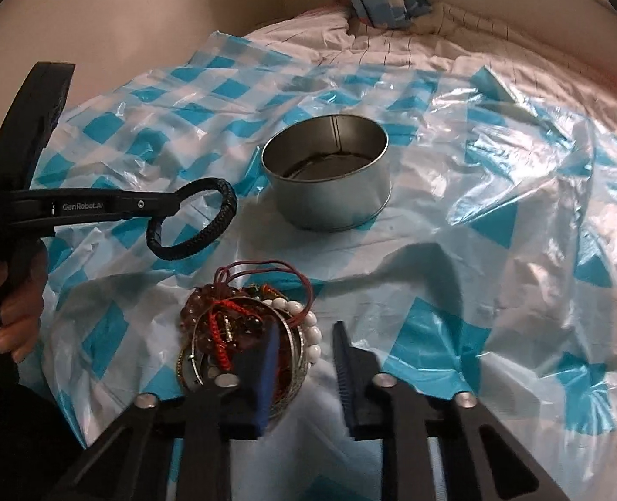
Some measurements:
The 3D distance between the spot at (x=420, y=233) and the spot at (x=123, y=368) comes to 9.0 inches.
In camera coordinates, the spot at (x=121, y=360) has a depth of 5.7 inches.
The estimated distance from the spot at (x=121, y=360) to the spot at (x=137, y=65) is 32.4 inches.
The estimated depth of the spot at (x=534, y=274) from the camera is 4.8 inches.
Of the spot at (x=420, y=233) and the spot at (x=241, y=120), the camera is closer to the spot at (x=420, y=233).
